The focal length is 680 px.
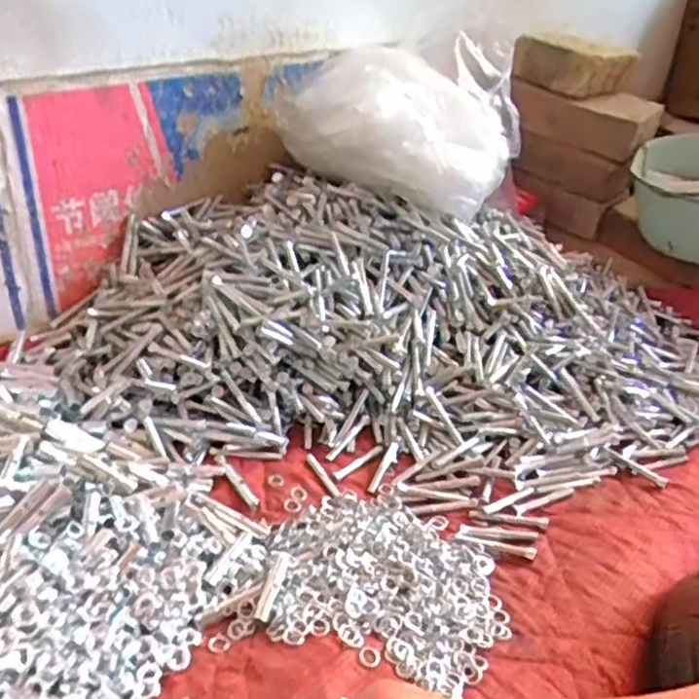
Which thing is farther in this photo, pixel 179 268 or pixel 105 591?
pixel 179 268

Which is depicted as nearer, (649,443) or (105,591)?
(105,591)

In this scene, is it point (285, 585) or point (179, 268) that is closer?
point (285, 585)

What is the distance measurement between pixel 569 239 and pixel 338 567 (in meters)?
0.620

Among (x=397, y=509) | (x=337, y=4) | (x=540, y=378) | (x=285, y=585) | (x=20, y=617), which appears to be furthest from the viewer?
(x=337, y=4)

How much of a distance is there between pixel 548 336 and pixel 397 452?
0.199 m

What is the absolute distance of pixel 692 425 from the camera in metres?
0.611

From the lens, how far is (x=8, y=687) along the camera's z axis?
35.1 cm

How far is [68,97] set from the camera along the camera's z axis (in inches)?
21.15

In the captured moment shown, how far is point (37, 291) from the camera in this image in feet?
1.902

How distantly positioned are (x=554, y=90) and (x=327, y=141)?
378 mm

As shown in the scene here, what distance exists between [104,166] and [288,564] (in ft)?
1.213

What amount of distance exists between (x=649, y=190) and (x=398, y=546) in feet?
1.613

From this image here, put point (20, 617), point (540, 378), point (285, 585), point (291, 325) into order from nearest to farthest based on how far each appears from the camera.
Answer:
point (20, 617)
point (285, 585)
point (291, 325)
point (540, 378)

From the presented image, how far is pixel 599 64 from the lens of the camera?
0.814 meters

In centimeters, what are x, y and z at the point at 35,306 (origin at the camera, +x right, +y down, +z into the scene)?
(-27.0, -3.7, 58.1)

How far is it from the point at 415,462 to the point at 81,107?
1.307 feet

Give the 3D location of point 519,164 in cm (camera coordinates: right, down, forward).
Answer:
(22.2, -24.2, 88.2)

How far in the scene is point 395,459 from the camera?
22.00 inches

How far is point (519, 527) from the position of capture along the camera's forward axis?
1.645 feet

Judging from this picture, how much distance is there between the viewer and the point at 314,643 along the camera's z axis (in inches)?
15.67

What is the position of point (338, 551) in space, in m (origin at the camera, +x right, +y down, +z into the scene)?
(-0.008, 0.137, 0.460)

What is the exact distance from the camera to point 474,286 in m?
0.656
